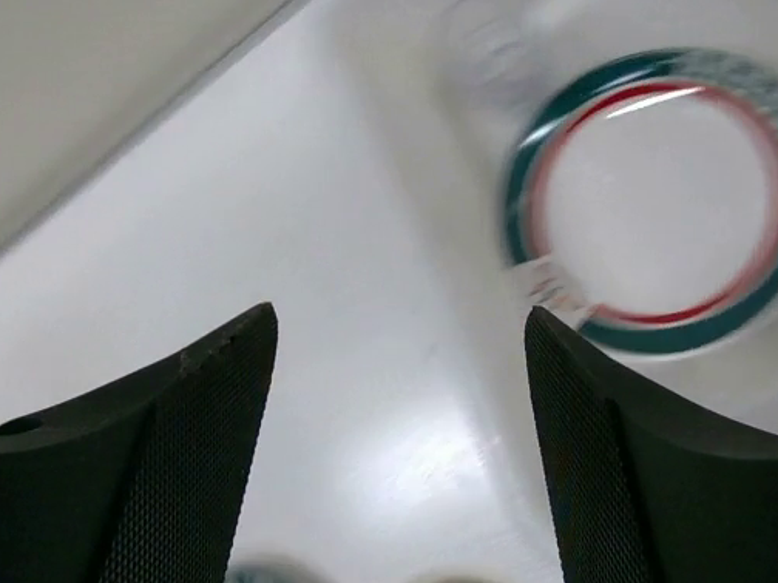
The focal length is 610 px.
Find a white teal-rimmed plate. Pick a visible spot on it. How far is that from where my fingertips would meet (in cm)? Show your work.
Where the fingertips would meet: at (398, 317), depth ≈ 14.9 cm
White teal-rimmed plate: at (667, 181), depth ≈ 40.1 cm
Ahead = object depth - fingertip depth = 40.1 - 14.9 = 25.2 cm
Right of the fingertips ≈ 16.8 cm
Down from the fingertips ≈ -5.8 cm
Total distance = √(ahead² + right² + down²) = √(25.2² + 16.8² + (-5.8)²) = 30.8 cm
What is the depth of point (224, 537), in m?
0.112
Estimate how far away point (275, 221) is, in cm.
54.5
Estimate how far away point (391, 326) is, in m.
0.478
